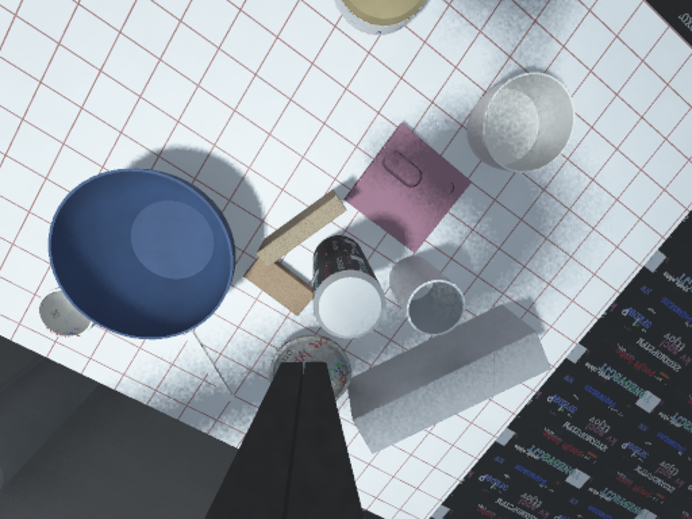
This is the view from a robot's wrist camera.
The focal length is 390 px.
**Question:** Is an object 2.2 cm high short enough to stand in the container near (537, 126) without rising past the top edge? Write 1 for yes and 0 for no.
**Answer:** 1

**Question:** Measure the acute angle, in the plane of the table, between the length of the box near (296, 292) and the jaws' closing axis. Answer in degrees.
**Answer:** ~41 degrees

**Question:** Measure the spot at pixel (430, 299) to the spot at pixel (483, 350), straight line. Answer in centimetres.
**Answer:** ~7.1 cm

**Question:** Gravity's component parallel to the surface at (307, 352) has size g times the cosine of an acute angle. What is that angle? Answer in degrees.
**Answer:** ~90 degrees

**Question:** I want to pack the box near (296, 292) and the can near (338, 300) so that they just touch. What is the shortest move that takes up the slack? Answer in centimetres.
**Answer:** ~1.4 cm

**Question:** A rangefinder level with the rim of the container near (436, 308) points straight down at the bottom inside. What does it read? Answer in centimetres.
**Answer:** ~8.2 cm

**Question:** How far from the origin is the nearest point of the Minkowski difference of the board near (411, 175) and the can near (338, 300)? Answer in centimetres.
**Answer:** ~2.7 cm

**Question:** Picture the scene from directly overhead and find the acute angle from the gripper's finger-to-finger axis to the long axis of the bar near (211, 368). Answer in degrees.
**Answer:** ~66 degrees

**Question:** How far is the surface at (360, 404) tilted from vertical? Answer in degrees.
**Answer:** ~0 degrees

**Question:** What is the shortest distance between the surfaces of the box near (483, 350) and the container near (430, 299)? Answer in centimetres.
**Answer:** ~4.9 cm

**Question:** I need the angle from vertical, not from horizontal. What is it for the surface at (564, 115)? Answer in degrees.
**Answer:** ~2 degrees

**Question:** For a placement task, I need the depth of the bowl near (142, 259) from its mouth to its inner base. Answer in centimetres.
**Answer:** ~7.1 cm

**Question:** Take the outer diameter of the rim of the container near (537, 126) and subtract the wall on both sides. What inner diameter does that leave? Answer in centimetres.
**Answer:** ~8.0 cm

